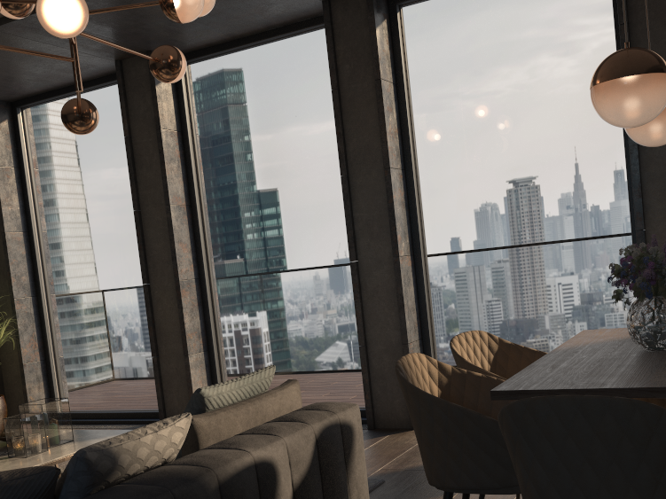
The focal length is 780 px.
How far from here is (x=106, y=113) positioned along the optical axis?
22.7 ft

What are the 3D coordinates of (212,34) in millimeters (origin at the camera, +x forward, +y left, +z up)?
(6047, 901, 1603)

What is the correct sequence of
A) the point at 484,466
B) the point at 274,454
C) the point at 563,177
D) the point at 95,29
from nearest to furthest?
the point at 484,466, the point at 274,454, the point at 563,177, the point at 95,29

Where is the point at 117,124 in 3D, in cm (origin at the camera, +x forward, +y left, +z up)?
(688, 185, 106)

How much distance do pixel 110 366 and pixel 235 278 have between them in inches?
63.7

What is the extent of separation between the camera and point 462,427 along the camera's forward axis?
8.15 ft

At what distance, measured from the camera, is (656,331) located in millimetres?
2643

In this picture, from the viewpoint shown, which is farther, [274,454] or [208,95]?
[208,95]

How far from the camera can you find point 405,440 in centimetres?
502

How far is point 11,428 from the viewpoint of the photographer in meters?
4.31

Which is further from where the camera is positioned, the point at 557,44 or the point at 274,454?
the point at 557,44

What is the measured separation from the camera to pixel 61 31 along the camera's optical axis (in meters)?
3.07

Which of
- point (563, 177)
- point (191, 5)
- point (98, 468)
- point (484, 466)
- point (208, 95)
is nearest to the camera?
point (98, 468)

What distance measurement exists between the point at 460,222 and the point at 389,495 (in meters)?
2.20

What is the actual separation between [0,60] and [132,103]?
3.28 ft

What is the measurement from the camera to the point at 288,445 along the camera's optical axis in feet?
9.39

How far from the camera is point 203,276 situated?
6456mm

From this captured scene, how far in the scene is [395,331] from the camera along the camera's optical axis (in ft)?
17.7

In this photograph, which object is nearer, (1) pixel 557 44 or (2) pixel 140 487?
(2) pixel 140 487

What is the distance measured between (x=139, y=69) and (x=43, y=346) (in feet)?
9.18

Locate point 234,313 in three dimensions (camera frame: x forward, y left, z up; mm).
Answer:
(6374, 801, -522)

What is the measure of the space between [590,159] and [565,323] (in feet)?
3.50

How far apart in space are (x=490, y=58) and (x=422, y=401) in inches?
132
